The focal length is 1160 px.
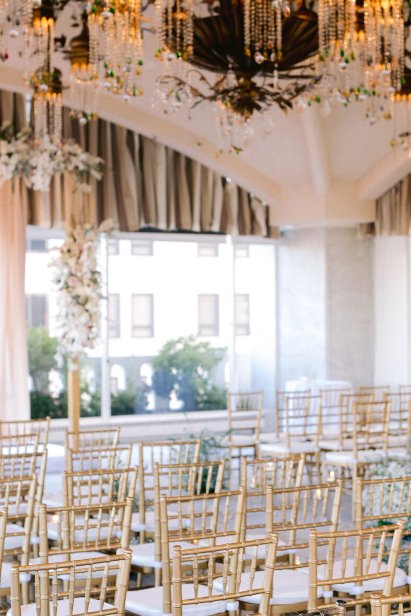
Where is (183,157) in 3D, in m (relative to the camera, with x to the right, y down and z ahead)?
(-0.31, -2.15, 16.39)

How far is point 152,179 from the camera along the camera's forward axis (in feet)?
52.9

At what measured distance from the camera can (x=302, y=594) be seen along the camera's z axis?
5.00m

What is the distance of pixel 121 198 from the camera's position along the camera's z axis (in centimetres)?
1584

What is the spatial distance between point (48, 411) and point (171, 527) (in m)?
8.30

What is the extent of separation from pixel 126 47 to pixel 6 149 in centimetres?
495

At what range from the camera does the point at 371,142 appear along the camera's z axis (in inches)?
616

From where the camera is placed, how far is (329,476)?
10248mm

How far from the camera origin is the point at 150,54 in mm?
12697

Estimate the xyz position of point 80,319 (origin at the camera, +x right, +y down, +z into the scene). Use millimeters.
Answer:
(-1253, 115, 11695)

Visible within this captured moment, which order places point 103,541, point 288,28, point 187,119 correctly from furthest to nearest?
1. point 187,119
2. point 288,28
3. point 103,541

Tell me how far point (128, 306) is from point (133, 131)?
8.17ft

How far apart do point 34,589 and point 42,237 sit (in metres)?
9.96

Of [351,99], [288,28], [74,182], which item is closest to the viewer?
[288,28]

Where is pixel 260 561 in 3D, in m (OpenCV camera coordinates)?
(0.27, 1.27, 5.80)

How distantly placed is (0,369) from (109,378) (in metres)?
2.28

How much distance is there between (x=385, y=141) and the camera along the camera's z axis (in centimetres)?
1573

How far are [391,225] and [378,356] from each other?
211 cm

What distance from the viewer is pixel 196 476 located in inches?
246

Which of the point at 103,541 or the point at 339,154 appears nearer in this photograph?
the point at 103,541

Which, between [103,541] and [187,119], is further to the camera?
[187,119]

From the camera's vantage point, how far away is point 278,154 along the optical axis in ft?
51.7

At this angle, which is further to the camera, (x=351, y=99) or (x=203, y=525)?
(x=351, y=99)
